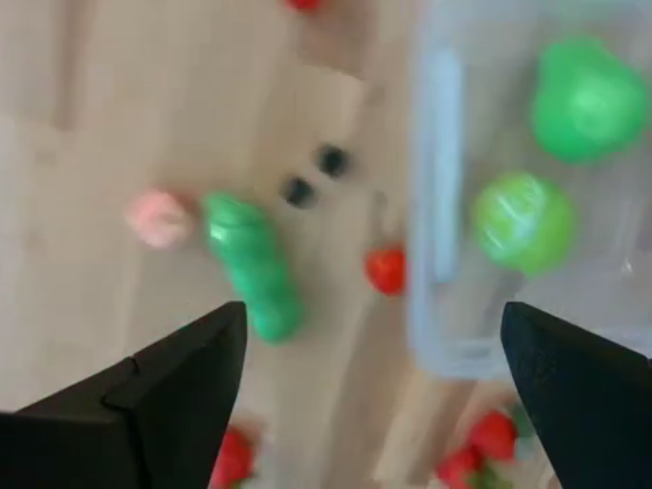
Prompt: For this image, determine the depth of the spot at pixel column 281, row 175.
Response: 23.8 centimetres

Prompt: Camera-to-spot at pixel column 496, row 428 range?
Response: 28.9 centimetres

Prompt: I'd like the distance from the camera to the spot at pixel column 439, row 269.
Response: 25.6 centimetres

Prompt: Which of these is closer to the viewer: the spot at pixel column 625, row 363 or the spot at pixel column 234, row 275?
Response: the spot at pixel column 625, row 363

Prompt: Does the camera see the spot at pixel column 203, row 268 at a greater distance than the spot at pixel column 588, row 455? True or false?
Response: true

Prompt: How far apart, point to point, are the spot at pixel column 203, row 268 and the spot at pixel column 496, row 428?
Response: 21.8 centimetres

